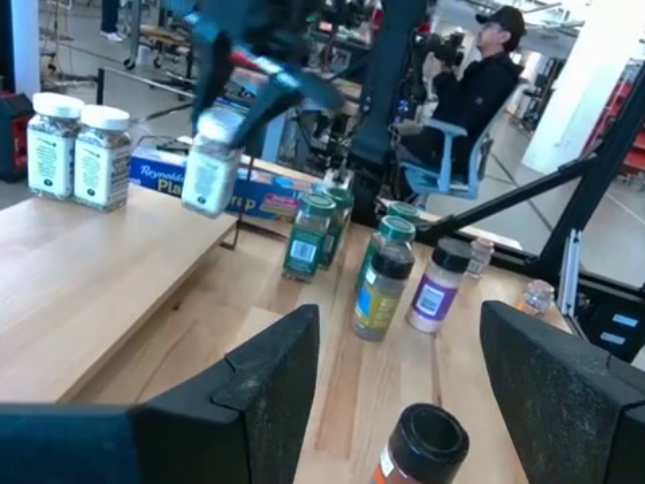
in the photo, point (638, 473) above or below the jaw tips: Below.
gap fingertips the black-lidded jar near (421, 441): 6.9 inches.
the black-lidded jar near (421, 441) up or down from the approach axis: Down.
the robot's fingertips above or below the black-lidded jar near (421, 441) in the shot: Above.
